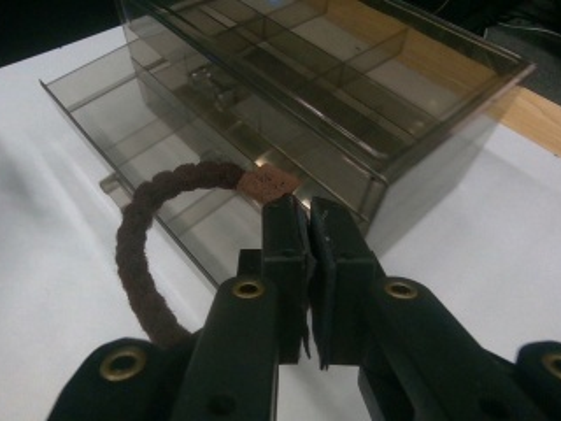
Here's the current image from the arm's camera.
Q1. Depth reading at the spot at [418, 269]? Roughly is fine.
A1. 25cm

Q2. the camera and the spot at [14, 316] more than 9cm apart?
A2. yep

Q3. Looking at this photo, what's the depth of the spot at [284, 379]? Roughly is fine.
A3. 21cm

